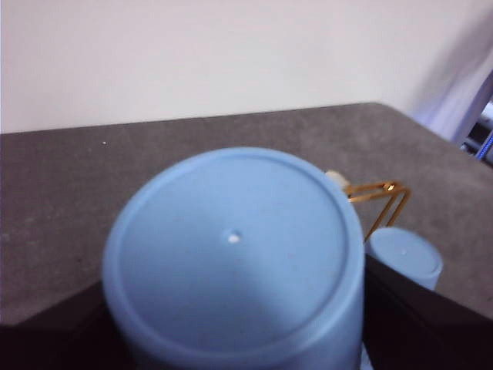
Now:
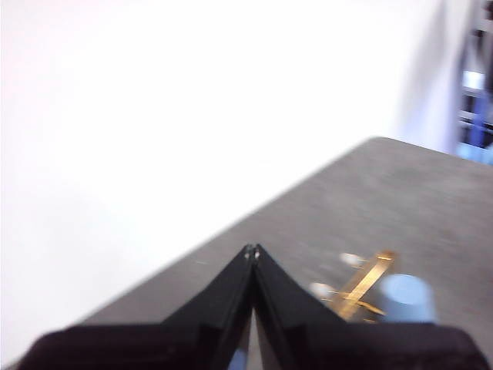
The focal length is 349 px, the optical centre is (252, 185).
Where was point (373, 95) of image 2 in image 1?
[401, 49]
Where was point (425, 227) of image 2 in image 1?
[414, 208]
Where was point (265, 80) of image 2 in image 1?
out of view
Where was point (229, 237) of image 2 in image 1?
[160, 130]
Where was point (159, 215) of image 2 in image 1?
[65, 43]
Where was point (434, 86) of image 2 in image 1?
[461, 82]
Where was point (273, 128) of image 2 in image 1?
[274, 12]
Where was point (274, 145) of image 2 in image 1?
[267, 38]
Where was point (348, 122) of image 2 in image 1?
[362, 66]
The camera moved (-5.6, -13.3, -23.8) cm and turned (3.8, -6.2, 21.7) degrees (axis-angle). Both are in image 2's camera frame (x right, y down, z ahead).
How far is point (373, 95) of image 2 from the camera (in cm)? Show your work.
In image 1: (401, 49)
Lens distortion: small
Corrected for the turn = (401, 49) rotated by (-3.8, 6.2, -21.7) degrees = (383, 16)
Parallax in y = 16 − 95 = -79 px
Pixels from centre = 16 − 185 = -169 px
Depth = (focal length × move down − pixels from centre × move ahead) / parallax = (349 × (-13.3) − (-169) × (-23.8)) / (-79) = (-4641.7 − 4022.2) / (-79) = -8663.9 / (-79) = 109.7 cm
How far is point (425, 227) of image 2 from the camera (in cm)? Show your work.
In image 1: (414, 208)
Lens distortion: small
Corrected for the turn = (414, 208) rotated by (-3.8, 6.2, -21.7) degrees = (463, 160)
Parallax in y = 160 − 227 = -67 px
Pixels from centre = 160 − 185 = -25 px
Depth = (focal length × move down − pixels from centre × move ahead) / parallax = (349 × (-13.3) − (-25) × (-23.8)) / (-67) = (-4641.7 − 595) / (-67) = -5236.7 / (-67) = 78.2 cm
